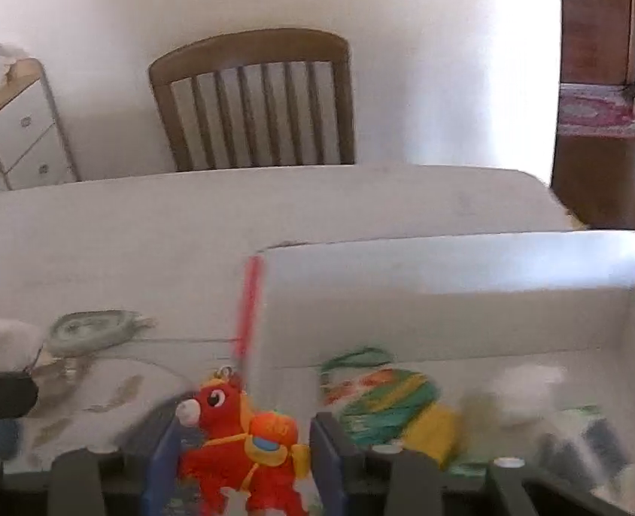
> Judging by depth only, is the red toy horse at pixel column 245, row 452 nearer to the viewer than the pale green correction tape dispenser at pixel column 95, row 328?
yes
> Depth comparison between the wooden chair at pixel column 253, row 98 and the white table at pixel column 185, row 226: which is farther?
the wooden chair
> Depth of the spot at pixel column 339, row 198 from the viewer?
59.9 centimetres
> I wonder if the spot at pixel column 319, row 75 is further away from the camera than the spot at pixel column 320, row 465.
yes
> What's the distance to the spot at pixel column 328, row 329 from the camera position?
38.5 centimetres
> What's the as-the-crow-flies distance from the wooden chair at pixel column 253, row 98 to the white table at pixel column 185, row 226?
72.8 centimetres
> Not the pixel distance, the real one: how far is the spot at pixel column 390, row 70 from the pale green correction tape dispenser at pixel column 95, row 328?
100.4 centimetres
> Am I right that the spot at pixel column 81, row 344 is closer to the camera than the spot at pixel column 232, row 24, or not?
yes
